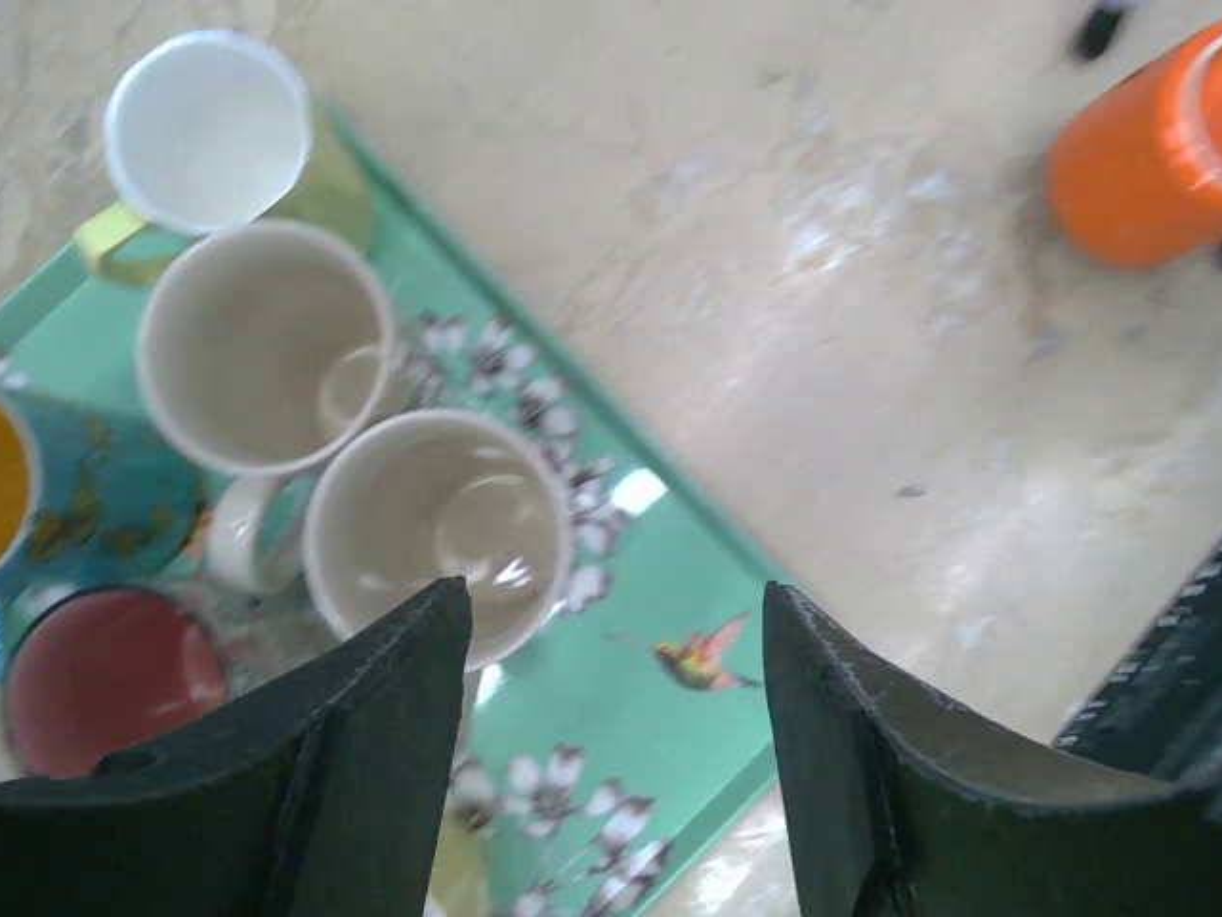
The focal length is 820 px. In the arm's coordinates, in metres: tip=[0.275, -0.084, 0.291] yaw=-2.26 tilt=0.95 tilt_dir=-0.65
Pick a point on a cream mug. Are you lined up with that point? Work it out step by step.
Cream mug: at (272, 348)
Where the gripper would land if lowered straight down: (660, 570)
Offset right in the picture ≈ -0.166 m
Offset up in the picture ≈ 0.094 m
Picture right, in the arm's axes = (cos(yaw), sin(yaw)) = (cos(-2.26), sin(-2.26)) = (-0.636, -0.772)
Picture up, in the arm's axes = (-sin(yaw), cos(yaw)) = (0.772, -0.636)
Move = offset right × picture right + offset up × picture up = -0.166 × (-0.636, -0.772) + 0.094 × (0.772, -0.636) = (0.178, 0.068) m
New position = tip + move = (0.275, -0.084) + (0.178, 0.068) = (0.453, -0.016) m
Distance to move = √(0.178² + 0.068²) = 0.191 m
Lined up (within 0.02 m)? 0.191 ≥ 0.02, so no
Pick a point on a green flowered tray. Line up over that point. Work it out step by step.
Green flowered tray: at (619, 759)
Where the gripper would land if lowered straight down: (660, 570)
Offset right in the picture ≈ -0.021 m
Offset up in the picture ≈ -0.096 m
Picture right, in the arm's axes = (cos(yaw), sin(yaw)) = (cos(-2.26), sin(-2.26)) = (-0.636, -0.772)
Picture up, in the arm's axes = (-sin(yaw), cos(yaw)) = (0.772, -0.636)
Move = offset right × picture right + offset up × picture up = -0.021 × (-0.636, -0.772) + (-0.096) × (0.772, -0.636) = (-0.061, 0.077) m
New position = tip + move = (0.275, -0.084) + (-0.061, 0.077) = (0.214, -0.007) m
Distance to move = √((-0.061)² + 0.077²) = 0.098 m
Lined up to begin with (within 0.02 m)? 0.098 ≥ 0.02, so no
